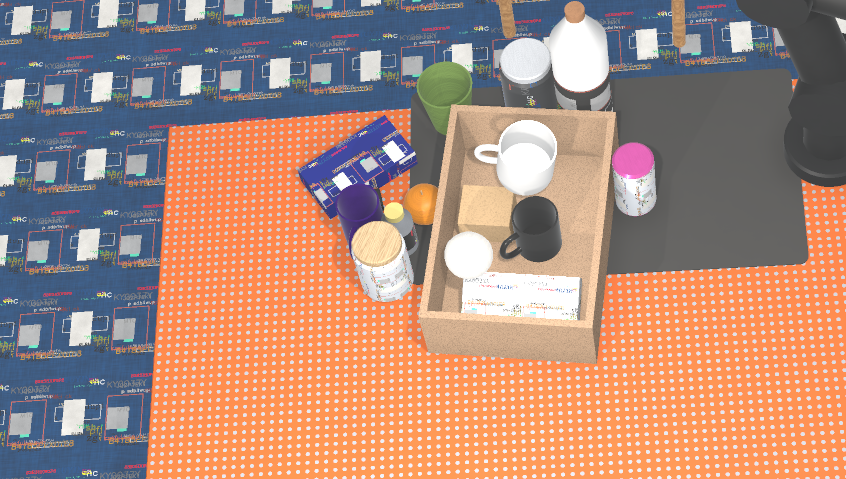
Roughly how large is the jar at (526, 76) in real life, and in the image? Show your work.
Actual size ≈ 11.1 cm
Edges: (521, 38), (530, 107)
Size in pixels = √((530 − 521)² + (107 − 38)²) = 70 px
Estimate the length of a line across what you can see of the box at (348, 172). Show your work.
Actual size ≈ 17.4 cm
Edges: (313, 195), (403, 137)
Size in pixels = √((403 − 313)² + (195 − 137)²) = 107 px
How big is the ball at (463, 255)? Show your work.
Actual size ≈ 7.2 cm
Edges: (444, 255), (492, 255)
Size in pixels = 492 − 444 = 48 px
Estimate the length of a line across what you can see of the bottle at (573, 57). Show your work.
Actual size ≈ 8.5 cm
Edges: (551, 60), (607, 55)
Size in pixels = √((607 − 551)² + (60 − 55)²) = 56 px
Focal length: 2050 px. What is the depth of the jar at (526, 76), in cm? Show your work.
Distance from the camera = focal length × actual size / size in pixels = 2050 × 11.1 / 70 = 325.1 cm
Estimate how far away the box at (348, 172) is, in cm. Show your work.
Distance from the camera = focal length × actual size / size in pixels = 2050 × 17.4 / 107 = 333.4 cm
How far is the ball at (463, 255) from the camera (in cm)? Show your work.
Distance from the camera = focal length × actual size / size in pixels = 2050 × 7.2 / 48 = 307.5 cm
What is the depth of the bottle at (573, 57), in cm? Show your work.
Distance from the camera = focal length × actual size / size in pixels = 2050 × 8.5 / 56 = 311.2 cm
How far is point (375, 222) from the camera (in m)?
3.153
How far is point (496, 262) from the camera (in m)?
3.233
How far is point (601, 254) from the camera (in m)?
3.101
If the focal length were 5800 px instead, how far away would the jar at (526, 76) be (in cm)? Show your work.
Distance from the camera = focal length × actual size / size in pixels = 5800 × 11.1 / 70 = 919.7 cm
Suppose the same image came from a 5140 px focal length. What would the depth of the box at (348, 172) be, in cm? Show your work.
Distance from the camera = focal length × actual size / size in pixels = 5140 × 17.4 / 107 = 835.9 cm
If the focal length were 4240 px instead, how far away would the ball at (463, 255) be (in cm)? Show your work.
Distance from the camera = focal length × actual size / size in pixels = 4240 × 7.2 / 48 = 636.0 cm
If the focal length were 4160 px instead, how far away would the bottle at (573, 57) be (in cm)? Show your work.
Distance from the camera = focal length × actual size / size in pixels = 4160 × 8.5 / 56 = 631.4 cm
